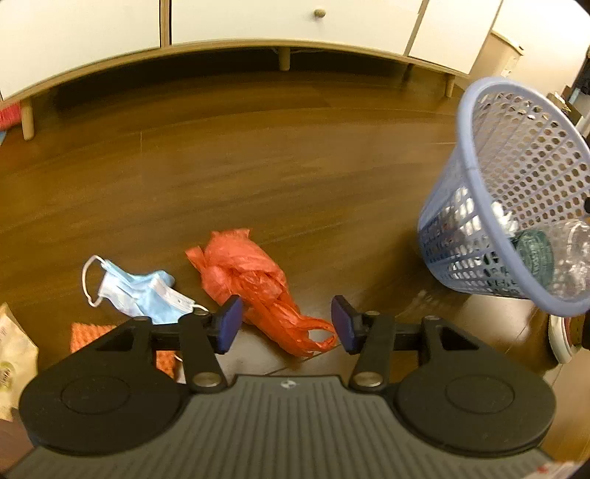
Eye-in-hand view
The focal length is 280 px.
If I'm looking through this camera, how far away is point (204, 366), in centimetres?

6.6 centimetres

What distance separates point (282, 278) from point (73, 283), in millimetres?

254 millimetres

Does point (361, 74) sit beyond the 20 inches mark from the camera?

Yes

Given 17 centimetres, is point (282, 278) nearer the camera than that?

No

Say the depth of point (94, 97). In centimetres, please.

48.3 centimetres

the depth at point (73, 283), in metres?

0.251 metres

